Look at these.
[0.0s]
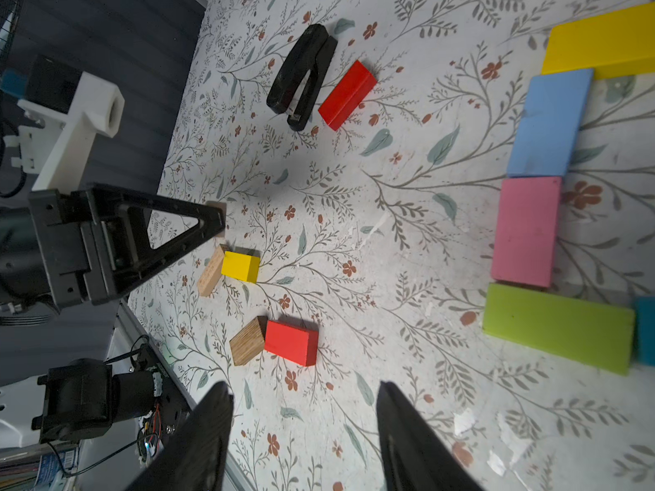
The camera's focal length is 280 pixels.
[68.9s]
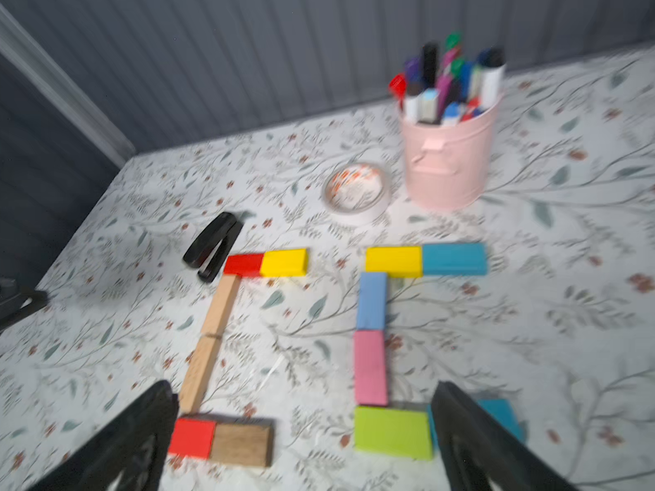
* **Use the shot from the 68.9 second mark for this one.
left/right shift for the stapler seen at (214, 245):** 14 cm to the left
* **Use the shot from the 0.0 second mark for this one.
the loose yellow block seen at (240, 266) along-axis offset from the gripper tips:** 23 cm
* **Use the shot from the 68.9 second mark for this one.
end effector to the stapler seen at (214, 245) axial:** 29 cm
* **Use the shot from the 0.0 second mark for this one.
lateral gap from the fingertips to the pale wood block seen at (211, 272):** 14 cm to the left
